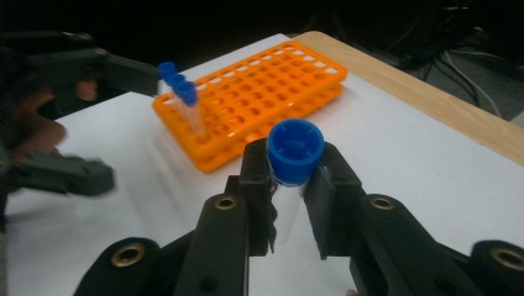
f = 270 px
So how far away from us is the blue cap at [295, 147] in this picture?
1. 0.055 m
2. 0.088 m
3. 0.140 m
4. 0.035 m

2

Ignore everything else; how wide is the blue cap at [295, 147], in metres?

0.016 m.

